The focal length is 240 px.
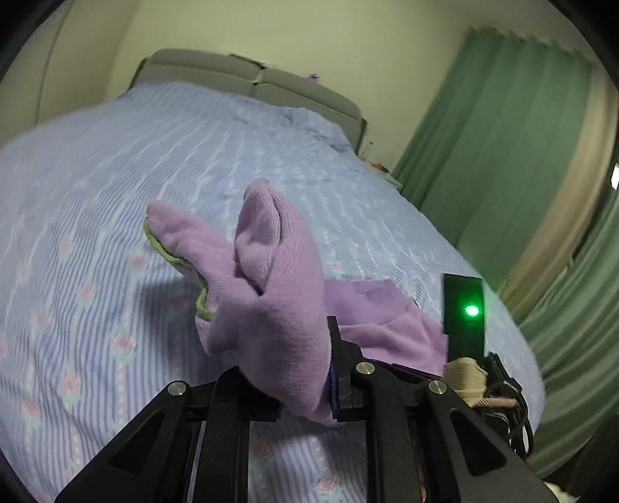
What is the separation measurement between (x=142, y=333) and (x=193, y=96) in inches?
53.35

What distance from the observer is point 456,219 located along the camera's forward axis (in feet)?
4.890

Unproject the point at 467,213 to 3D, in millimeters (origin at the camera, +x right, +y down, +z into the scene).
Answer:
(1145, -365, 1391)

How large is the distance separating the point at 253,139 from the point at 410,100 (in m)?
1.939

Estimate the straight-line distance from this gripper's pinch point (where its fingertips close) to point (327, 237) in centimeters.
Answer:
28.6

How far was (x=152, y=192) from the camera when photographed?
0.293 metres

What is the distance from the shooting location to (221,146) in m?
0.546

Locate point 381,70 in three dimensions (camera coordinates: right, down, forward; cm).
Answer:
(66.8, -173.6, 153.0)

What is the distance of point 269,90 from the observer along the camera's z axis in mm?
1328

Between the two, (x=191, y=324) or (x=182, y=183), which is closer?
(x=191, y=324)

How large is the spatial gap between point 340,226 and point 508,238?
4.523 ft

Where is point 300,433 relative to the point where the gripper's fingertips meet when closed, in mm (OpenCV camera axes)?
(-5, 105, 31)

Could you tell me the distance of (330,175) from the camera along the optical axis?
67.8cm

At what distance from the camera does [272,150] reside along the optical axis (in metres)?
0.677

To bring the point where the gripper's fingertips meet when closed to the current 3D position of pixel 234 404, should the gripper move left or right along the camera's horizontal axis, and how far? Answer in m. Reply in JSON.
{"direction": "left", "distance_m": 0.021}

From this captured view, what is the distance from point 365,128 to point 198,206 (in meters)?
1.917

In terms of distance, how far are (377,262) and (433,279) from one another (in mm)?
173

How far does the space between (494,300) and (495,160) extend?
1.238 m

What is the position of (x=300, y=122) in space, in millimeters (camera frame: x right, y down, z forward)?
(-34, -784, 1150)

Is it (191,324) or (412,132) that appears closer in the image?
(191,324)

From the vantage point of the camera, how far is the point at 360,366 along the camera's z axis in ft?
0.244

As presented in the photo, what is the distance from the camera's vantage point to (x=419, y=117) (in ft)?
6.096

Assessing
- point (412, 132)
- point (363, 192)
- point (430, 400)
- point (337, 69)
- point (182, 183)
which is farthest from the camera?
point (412, 132)

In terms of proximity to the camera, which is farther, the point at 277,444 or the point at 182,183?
the point at 182,183

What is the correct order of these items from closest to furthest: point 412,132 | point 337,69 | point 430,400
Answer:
point 430,400, point 337,69, point 412,132

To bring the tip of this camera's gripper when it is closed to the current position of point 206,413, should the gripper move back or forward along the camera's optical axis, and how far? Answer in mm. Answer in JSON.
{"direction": "back", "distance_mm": 71}

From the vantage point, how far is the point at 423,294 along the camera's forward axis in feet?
1.345
